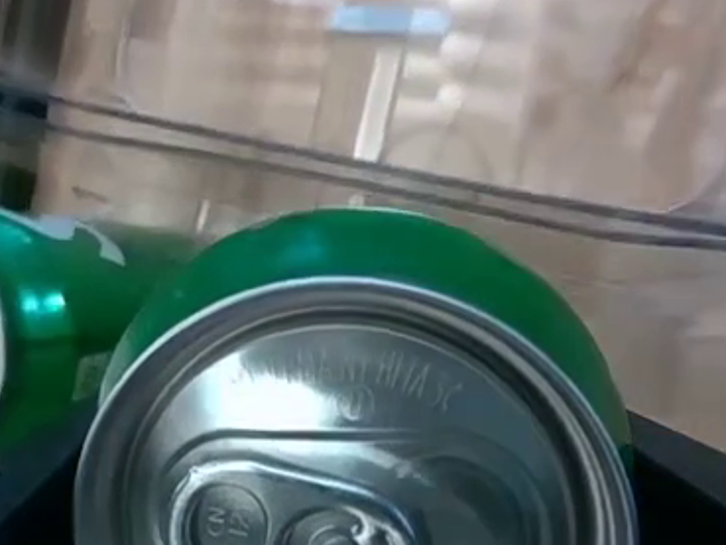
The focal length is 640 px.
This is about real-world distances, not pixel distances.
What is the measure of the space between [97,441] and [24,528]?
11 mm

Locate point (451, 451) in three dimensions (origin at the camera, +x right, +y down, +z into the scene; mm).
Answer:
(9, 19, 67)

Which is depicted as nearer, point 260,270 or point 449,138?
point 260,270

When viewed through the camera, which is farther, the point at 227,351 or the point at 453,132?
the point at 453,132

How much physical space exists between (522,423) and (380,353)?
1.6 centimetres

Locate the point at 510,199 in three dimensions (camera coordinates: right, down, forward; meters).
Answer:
(0.051, -0.025, 0.232)

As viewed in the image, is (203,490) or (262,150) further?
(262,150)

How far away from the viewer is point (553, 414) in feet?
0.22

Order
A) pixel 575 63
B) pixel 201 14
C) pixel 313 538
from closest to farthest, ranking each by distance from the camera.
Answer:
pixel 313 538
pixel 575 63
pixel 201 14

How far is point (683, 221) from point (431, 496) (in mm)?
190

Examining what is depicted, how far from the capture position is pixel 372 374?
6.6cm

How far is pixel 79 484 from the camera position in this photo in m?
0.07

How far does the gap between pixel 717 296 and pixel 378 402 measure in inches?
7.59

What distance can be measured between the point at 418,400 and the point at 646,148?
0.621 feet

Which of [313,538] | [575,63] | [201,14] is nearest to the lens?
[313,538]

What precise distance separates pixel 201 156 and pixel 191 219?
0.03m

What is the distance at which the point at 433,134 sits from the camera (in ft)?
0.78

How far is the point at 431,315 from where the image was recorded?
0.216 feet

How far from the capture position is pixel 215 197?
24.9 centimetres

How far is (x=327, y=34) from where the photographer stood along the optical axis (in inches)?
9.54

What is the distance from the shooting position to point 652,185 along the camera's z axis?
0.740 ft

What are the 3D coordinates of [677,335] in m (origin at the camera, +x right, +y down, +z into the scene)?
(0.104, 0.021, 0.224)

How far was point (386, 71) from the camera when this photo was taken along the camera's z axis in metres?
0.24
